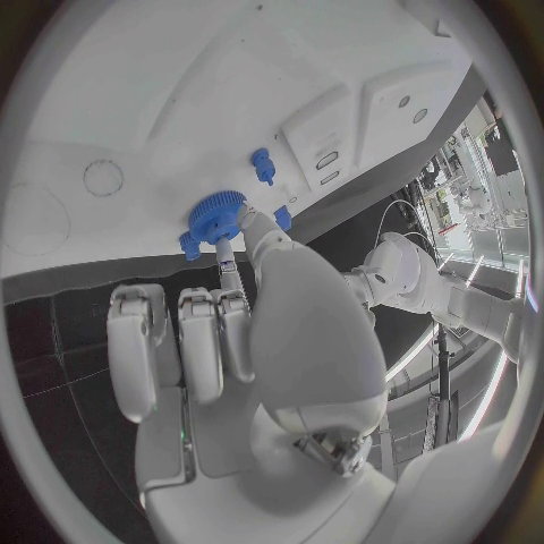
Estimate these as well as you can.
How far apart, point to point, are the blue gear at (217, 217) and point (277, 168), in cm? Approx. 6.3 centimeters.
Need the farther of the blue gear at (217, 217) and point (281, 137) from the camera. The blue gear at (217, 217).
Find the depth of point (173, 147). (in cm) Approx. 6.3 centimeters.
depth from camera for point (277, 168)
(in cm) Approx. 12.4 centimeters.
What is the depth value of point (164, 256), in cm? Approx. 16.7 centimeters.
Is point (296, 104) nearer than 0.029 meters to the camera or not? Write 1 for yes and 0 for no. 0
